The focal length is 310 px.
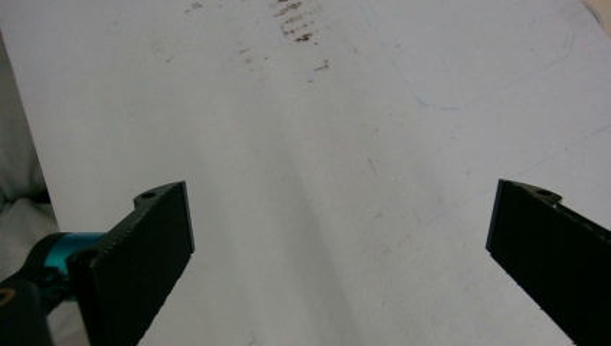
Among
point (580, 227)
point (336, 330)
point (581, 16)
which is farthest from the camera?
point (581, 16)

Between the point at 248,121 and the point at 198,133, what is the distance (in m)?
0.042

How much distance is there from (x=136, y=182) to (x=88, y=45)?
0.134m

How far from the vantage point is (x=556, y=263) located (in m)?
0.074

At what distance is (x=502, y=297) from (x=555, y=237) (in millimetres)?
201

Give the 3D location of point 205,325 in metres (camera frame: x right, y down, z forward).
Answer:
(-0.071, 0.109, 0.223)

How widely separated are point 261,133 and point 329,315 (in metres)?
0.149

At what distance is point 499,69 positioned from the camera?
282 mm

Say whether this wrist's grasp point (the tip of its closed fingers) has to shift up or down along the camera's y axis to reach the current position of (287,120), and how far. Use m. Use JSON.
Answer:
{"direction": "up", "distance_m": 0.050}

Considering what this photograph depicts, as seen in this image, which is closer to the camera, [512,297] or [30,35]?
[512,297]

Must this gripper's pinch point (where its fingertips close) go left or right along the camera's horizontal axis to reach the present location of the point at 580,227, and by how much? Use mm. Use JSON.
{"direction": "right", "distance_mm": 51}

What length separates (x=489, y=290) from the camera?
0.774 ft

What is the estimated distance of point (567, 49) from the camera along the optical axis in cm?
28.9

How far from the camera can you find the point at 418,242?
242mm

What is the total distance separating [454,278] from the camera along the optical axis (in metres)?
0.237

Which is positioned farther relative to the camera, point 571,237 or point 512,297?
point 512,297

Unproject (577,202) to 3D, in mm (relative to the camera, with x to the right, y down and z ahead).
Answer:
(223, 25, 255)

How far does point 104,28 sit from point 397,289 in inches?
13.01

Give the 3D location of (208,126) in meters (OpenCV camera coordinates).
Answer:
(-0.080, -0.038, 0.258)

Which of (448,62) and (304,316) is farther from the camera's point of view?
(448,62)

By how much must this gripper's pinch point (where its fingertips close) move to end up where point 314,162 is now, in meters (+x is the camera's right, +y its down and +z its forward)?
(-0.001, -0.015, 0.142)

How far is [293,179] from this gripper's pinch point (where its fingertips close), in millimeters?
139

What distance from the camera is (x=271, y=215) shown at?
24.3cm

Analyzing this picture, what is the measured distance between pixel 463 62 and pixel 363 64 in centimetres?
9.1

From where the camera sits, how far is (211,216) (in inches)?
9.48

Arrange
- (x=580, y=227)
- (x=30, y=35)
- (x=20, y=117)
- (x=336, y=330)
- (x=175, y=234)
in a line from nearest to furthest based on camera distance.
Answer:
(x=580, y=227)
(x=175, y=234)
(x=336, y=330)
(x=30, y=35)
(x=20, y=117)

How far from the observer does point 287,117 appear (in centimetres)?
26.2
